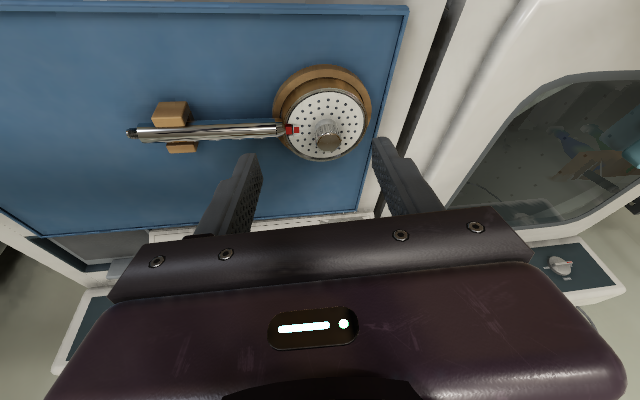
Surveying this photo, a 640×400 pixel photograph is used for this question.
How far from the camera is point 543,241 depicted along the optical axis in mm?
728

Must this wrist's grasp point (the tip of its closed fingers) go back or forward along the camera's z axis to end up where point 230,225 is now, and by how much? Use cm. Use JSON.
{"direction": "back", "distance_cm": 5.6}

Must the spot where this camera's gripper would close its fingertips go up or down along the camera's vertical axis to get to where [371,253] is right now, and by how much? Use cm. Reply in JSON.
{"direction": "down", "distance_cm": 4.0}

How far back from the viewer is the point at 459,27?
0.268m

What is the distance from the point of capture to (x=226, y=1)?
22.5 centimetres

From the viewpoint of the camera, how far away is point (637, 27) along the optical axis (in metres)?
0.273

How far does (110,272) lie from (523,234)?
38.16 inches

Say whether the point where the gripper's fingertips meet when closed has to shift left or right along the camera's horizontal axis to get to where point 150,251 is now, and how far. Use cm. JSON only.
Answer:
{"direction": "left", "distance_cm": 4.9}

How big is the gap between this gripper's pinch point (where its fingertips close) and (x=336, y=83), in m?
0.143

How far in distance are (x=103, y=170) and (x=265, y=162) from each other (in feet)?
0.691

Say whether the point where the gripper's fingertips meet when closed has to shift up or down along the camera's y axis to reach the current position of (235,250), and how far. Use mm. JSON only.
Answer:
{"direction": "down", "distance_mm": 41}

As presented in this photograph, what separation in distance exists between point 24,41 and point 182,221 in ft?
0.927

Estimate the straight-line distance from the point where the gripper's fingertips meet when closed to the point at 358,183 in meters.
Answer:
0.273

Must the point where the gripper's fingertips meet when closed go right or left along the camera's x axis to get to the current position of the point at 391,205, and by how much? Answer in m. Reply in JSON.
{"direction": "right", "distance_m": 0.038}

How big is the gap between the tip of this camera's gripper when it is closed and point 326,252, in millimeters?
101

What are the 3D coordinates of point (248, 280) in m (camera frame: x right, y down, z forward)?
(-0.018, 0.021, 0.065)

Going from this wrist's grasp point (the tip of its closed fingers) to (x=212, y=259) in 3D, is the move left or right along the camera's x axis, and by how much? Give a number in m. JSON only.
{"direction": "left", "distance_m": 0.028}

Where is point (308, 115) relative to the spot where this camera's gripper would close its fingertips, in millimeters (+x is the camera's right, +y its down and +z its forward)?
(-10, -67, 117)

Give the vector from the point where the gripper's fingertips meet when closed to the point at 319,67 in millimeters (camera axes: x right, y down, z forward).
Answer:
(2, -111, 101)

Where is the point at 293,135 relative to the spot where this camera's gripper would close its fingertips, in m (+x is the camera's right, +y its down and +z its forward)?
(-0.028, -0.049, 0.135)
